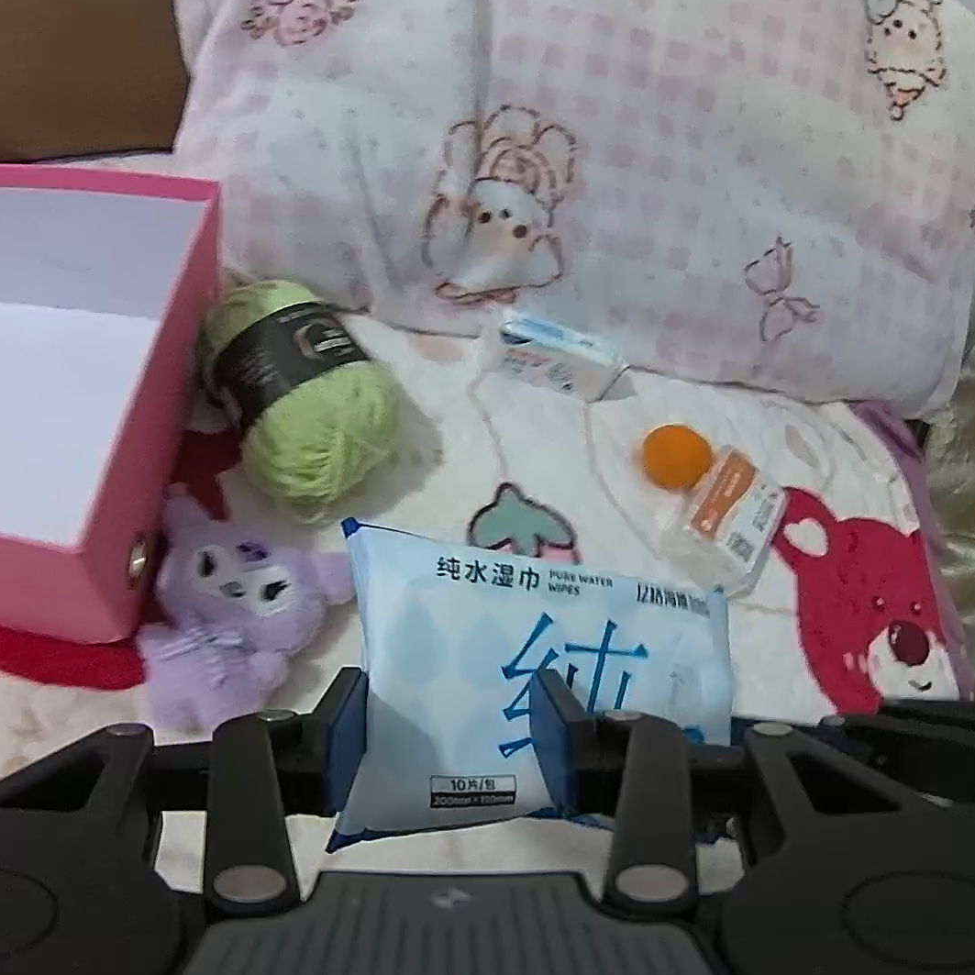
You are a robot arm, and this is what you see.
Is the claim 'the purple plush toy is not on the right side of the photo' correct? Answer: Yes
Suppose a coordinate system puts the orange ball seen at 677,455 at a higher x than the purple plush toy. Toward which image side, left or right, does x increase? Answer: Right
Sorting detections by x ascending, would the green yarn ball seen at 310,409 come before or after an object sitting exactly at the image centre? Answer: Before
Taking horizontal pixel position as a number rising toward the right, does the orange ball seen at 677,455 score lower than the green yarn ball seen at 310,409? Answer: No
